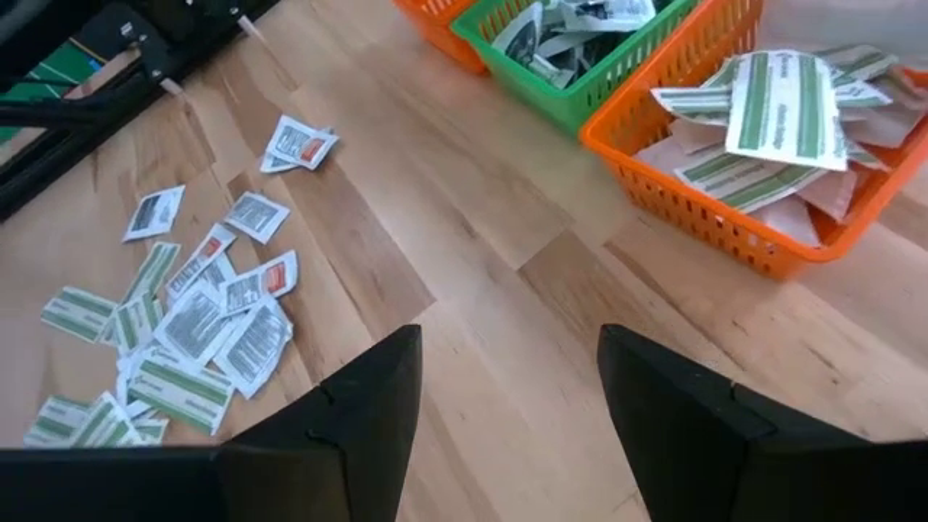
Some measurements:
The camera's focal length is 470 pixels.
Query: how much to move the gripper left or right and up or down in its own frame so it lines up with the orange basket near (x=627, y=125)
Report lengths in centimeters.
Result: 6cm right, 4cm up
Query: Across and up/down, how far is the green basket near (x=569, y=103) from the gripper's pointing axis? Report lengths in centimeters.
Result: 4cm right, 5cm up
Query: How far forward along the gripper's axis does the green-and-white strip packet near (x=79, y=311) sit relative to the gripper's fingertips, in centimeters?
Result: 25cm
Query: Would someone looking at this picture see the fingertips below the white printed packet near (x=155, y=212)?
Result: Yes
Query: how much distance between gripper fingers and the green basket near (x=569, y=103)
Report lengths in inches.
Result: 6in
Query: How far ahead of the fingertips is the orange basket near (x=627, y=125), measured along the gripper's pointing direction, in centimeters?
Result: 14cm
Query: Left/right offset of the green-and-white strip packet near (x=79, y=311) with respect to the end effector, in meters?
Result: 0.34m left
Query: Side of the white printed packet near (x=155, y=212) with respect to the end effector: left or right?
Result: Left
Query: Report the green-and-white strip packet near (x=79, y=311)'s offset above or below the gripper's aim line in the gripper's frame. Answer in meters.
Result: 0.12m down
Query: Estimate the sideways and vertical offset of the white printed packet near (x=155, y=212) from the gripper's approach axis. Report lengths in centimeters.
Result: 29cm left, 5cm down
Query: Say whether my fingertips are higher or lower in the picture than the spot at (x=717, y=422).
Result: Higher
